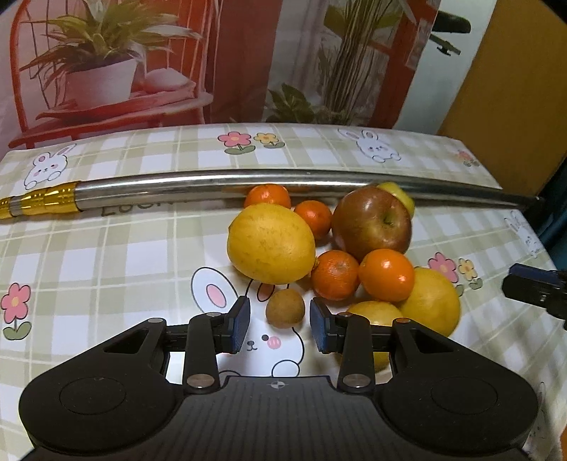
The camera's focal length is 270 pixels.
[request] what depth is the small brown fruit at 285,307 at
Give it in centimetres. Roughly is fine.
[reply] Around 16cm.
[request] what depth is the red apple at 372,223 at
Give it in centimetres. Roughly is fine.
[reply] Around 18cm.
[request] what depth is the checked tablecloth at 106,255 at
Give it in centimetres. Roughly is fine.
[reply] Around 19cm.
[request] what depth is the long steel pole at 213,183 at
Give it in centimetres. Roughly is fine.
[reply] Around 22cm.
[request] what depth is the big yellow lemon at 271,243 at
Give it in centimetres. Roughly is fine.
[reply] Around 17cm.
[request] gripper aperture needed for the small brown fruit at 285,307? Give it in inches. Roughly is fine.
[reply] Roughly 1in.
